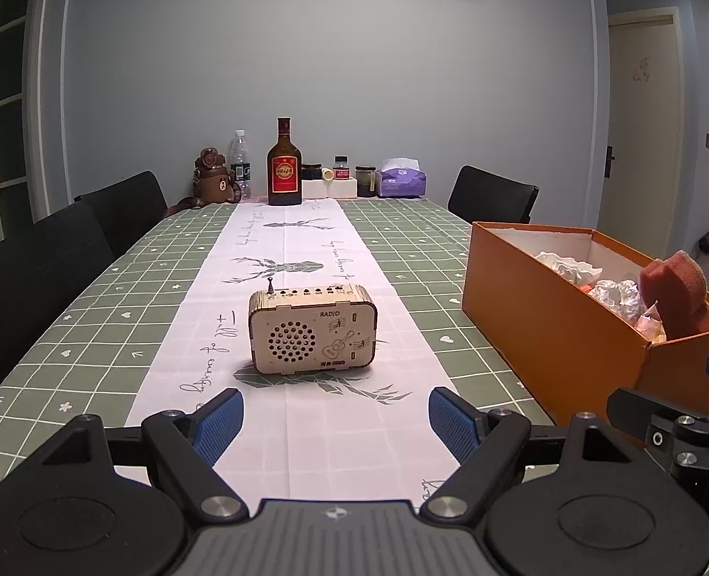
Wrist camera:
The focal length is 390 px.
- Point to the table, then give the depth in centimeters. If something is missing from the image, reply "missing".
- (x=118, y=323), 42.8 cm
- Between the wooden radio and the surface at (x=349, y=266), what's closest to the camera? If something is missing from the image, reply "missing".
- The wooden radio.
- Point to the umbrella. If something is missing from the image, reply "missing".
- missing
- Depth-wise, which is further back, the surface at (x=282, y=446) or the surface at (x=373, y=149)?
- The surface at (x=373, y=149).
